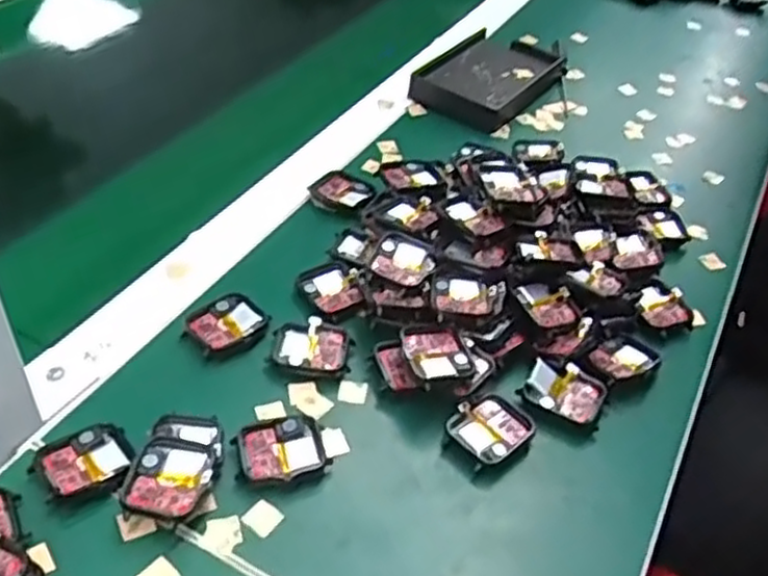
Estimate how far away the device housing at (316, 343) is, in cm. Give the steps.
Opposite edges: (272, 344), (352, 344)
Physical size: about 4.7 cm
Size in the image = 352 - 272 = 80 px
Focal length: about 790 px
Distance from the camera = focal length * physical size / size in the image = 790 * 4.7 / 80 = 46.4 cm
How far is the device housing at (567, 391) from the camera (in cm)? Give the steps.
Opposite edges: (528, 374), (602, 407)
Physical size: about 4.6 cm
Size in the image = sqrt((602 - 528)^2 + (407 - 374)^2) = 81 px
Distance from the camera = focal length * physical size / size in the image = 790 * 4.6 / 81 = 44.9 cm
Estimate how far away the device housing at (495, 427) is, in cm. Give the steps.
Opposite edges: (460, 402), (515, 452)
Physical size: about 4.1 cm
Size in the image = sqrt((515 - 460)^2 + (452 - 402)^2) = 74 px
Distance from the camera = focal length * physical size / size in the image = 790 * 4.1 / 74 = 43.8 cm
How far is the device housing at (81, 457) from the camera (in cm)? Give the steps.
Opposite edges: (28, 471), (123, 430)
Physical size: about 5.2 cm
Size in the image = sqrt((123 - 28)^2 + (471 - 430)^2) = 103 px
Distance from the camera = focal length * physical size / size in the image = 790 * 5.2 / 103 = 39.9 cm
